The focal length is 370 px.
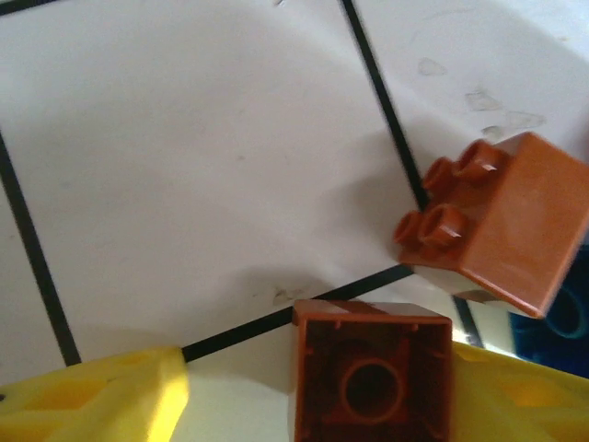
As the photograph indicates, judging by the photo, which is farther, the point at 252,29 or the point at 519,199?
the point at 252,29

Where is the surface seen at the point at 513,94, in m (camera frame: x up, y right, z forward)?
(0.037, 0.064, 0.104)

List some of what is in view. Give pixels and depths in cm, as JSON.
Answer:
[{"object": "brown brick", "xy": [373, 378], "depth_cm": 8.1}]

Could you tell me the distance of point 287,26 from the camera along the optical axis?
100mm

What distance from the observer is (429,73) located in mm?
102

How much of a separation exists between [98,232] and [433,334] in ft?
0.28

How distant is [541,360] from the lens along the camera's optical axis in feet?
0.30

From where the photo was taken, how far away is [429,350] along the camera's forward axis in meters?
0.08

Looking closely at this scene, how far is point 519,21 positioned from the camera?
0.346 ft

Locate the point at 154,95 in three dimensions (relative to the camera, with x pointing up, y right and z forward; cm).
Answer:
(3.4, -3.7, 9.5)

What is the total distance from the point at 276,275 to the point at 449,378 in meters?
0.05

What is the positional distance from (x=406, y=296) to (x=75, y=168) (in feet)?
0.30

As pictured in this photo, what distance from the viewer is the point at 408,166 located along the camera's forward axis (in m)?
0.10

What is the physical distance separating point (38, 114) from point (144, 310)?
0.188 ft

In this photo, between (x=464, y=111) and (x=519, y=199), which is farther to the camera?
(x=464, y=111)

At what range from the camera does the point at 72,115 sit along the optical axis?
9.3cm

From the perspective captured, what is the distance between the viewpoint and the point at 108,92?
0.310 feet
